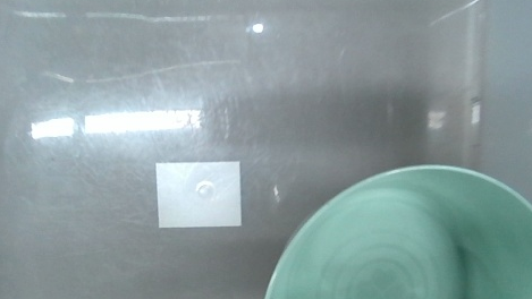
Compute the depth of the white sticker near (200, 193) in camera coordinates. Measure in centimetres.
23 cm.

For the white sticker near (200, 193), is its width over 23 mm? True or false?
True.

